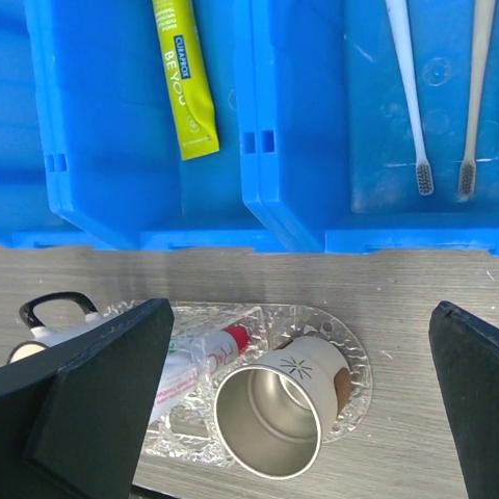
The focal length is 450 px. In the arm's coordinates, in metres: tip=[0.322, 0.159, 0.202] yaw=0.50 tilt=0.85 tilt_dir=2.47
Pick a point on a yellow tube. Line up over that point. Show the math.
Yellow tube: at (189, 111)
Going straight down, the gripper lands at: (408, 254)
Offset right in the picture ≈ -0.167 m
Offset up in the picture ≈ 0.108 m
Picture right, in the arm's axes = (cos(yaw), sin(yaw)) = (cos(0.50), sin(0.50)) = (0.878, 0.479)
Picture up, in the arm's axes = (-sin(yaw), cos(yaw)) = (-0.479, 0.878)
Move = offset right × picture right + offset up × picture up = -0.167 × (0.878, 0.479) + 0.108 × (-0.479, 0.878) = (-0.198, 0.015) m
Goal = tip + move = (0.322, 0.159) + (-0.198, 0.015) = (0.124, 0.174) m
Length of the move = √((-0.198)² + 0.015²) = 0.199 m
Lined up to begin with (within 0.02 m)? 0.199 ≥ 0.02, so no
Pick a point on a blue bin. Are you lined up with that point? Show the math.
Blue bin: at (331, 191)
Going straight down, the gripper lands at: (408, 254)
Offset right in the picture ≈ -0.041 m
Offset up in the picture ≈ 0.043 m
Picture right, in the arm's axes = (cos(yaw), sin(yaw)) = (cos(0.50), sin(0.50)) = (0.878, 0.479)
Picture up, in the arm's axes = (-sin(yaw), cos(yaw)) = (-0.479, 0.878)
Move = offset right × picture right + offset up × picture up = -0.041 × (0.878, 0.479) + 0.043 × (-0.479, 0.878) = (-0.057, 0.018) m
Goal = tip + move = (0.322, 0.159) + (-0.057, 0.018) = (0.265, 0.177) m
Length of the move = √((-0.057)² + 0.018²) = 0.060 m
Lined up (within 0.02 m)? 0.060 ≥ 0.02, so no
